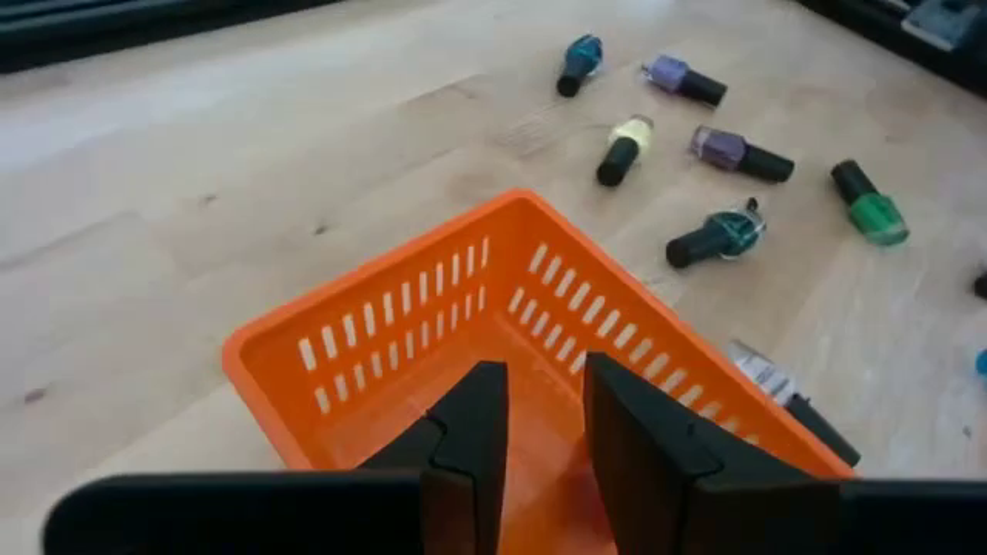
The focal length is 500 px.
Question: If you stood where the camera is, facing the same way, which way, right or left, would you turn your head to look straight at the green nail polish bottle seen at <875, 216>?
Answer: right

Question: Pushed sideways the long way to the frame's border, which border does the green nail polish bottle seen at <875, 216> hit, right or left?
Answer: left

